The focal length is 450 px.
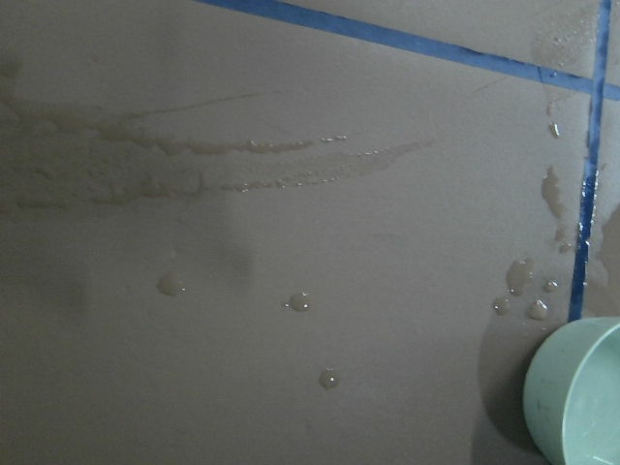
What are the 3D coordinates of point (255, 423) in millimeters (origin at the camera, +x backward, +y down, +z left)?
(-244, 102, 30)

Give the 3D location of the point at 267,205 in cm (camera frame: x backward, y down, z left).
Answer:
(-24.2, -1.6, 2.3)

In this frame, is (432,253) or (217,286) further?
(432,253)

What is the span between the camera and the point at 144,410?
228 mm

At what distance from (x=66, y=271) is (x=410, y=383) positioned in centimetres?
19.7

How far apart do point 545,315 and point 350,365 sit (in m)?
0.137

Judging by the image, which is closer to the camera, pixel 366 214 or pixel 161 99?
pixel 161 99

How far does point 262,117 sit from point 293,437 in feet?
0.576

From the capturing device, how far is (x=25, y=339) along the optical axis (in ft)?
0.697

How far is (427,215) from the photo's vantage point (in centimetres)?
26.8

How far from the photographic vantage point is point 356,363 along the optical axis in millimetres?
258

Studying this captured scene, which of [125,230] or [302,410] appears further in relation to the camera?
[302,410]

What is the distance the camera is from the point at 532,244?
0.946ft

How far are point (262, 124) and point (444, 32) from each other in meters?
0.125

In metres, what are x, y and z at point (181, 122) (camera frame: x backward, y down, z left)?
(-0.229, -0.057, 0.065)

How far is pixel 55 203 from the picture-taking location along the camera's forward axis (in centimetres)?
21.4

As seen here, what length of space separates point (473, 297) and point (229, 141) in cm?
17.3

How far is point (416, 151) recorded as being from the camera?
0.866ft

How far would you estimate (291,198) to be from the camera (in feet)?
0.804

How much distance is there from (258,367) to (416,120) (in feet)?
0.546

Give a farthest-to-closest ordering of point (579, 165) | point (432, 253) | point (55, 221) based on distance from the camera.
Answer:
point (579, 165)
point (432, 253)
point (55, 221)

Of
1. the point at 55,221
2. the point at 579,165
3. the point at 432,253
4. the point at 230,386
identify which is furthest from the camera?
the point at 579,165

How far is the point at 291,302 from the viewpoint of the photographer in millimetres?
247
